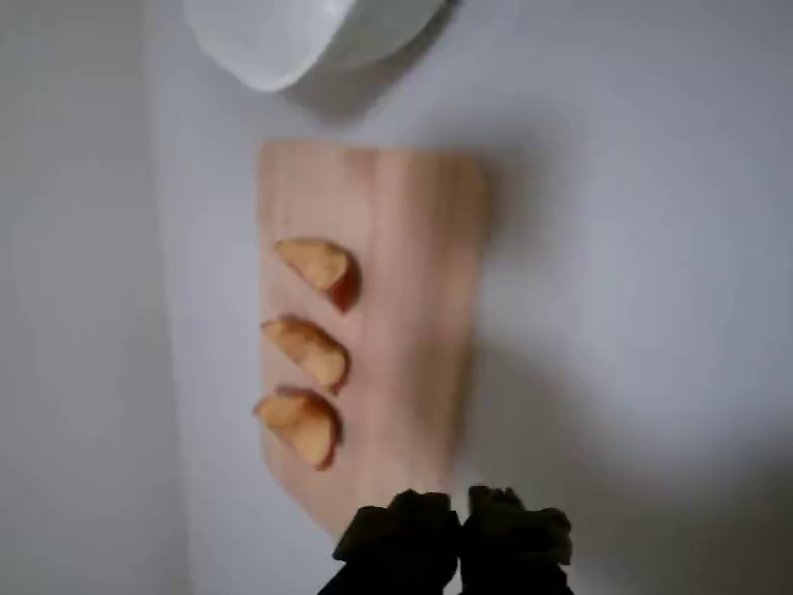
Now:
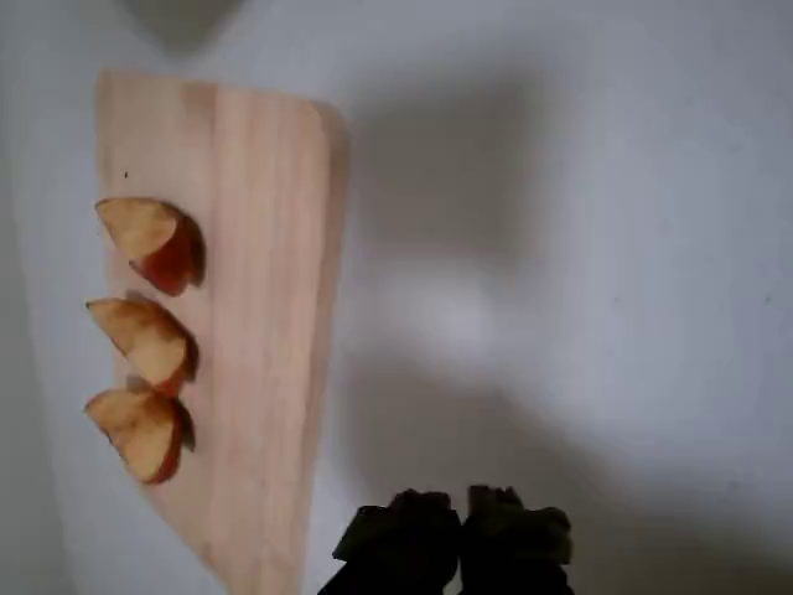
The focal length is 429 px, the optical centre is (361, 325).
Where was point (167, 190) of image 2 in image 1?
[328, 232]
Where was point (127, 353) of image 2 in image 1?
[299, 362]
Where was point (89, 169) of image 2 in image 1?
[243, 217]
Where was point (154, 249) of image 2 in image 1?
[336, 278]
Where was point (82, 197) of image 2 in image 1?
[234, 240]
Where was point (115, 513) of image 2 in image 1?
[248, 510]
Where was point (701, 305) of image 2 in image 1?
out of view
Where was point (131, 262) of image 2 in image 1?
[323, 288]
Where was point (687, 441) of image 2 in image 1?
out of view
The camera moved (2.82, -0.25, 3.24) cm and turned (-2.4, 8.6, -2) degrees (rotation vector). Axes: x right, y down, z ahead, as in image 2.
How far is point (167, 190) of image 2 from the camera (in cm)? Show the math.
Same point in image 1: (328, 232)
Lens distortion: small
Corrected for the turn = (328, 232) rotated by (2.4, -8.6, 2) degrees = (265, 208)
Shift in x = 265 - 167 = 98 px
Pixels from centre = 265 - 361 = -96 px
Depth = (focal length × move right - pixels from centre × move ahead) / shift = (429 × 2.82 - (-96) × 3.24) / 98 = (1209.78 - (-311.04)) / 98 = 1520.82 / 98 = 15.5 cm
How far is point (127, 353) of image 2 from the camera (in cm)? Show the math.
Same point in image 1: (299, 362)
Lens distortion: small
Corrected for the turn = (299, 362) rotated by (2.4, -8.6, 2) degrees = (231, 341)
Shift in x = 231 - 127 = 104 px
Pixels from centre = 231 - 361 = -130 px
Depth = (focal length × move right - pixels from centre × move ahead) / shift = (429 × 2.82 - (-130) × 3.24) / 104 = (1209.78 - (-421.2)) / 104 = 1630.98 / 104 = 15.7 cm
